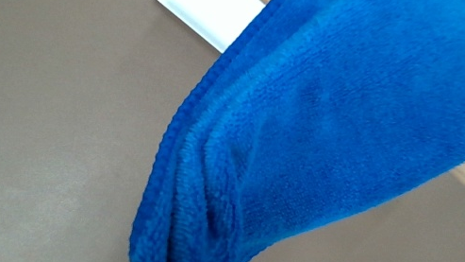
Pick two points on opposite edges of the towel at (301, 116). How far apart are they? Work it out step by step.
Physical span: about 8.5 cm
Endpoints: (246, 28), (362, 211)
Apparent span = sqrt((362 - 246)^2 + (211 - 28)^2) = 217 px
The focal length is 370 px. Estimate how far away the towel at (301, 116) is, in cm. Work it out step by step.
Distance = focal length * physical span / apparent span = 370 * 8.5 / 217 = 14.5 cm
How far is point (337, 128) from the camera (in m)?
0.143
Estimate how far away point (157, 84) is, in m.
0.296
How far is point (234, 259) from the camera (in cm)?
11.3
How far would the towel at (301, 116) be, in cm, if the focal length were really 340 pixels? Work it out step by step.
Distance = focal length * physical span / apparent span = 340 * 8.5 / 217 = 13.3 cm
